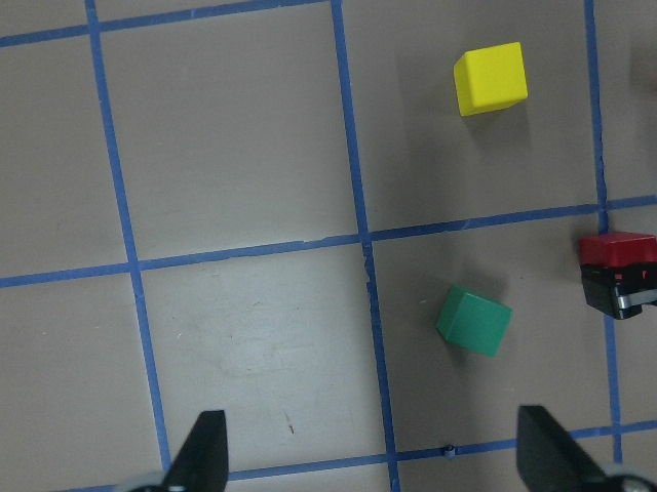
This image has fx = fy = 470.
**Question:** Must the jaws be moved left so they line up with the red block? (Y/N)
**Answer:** N.

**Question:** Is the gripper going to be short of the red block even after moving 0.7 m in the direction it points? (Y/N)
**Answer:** N.

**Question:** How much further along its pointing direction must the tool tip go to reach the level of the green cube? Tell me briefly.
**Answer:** 0.287 m ahead.

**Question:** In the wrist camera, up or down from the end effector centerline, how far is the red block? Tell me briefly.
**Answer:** Estimate: 0.028 m up.

